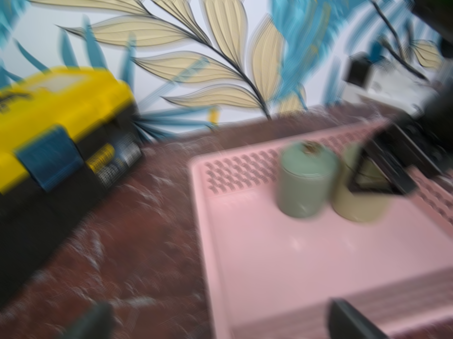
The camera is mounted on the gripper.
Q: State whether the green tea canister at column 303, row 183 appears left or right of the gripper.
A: right
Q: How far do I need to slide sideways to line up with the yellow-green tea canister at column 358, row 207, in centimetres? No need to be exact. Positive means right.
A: 19
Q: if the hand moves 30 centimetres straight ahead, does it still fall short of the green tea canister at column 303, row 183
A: No
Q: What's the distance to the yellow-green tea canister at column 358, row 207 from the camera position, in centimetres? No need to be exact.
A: 32
